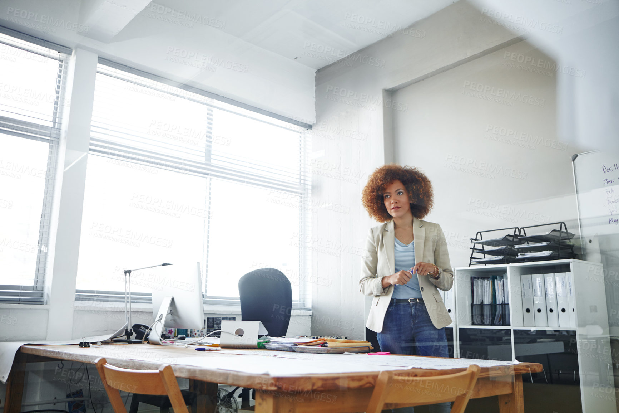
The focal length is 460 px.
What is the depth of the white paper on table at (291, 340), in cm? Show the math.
Edges: (270, 339), (317, 339)
Actual span ≈ 22.6 cm
Span in the image = 317 − 270 = 47 px
Depth = focal length × actual span / span in the image = 460 × 22.6 / 47 = 221.2 cm
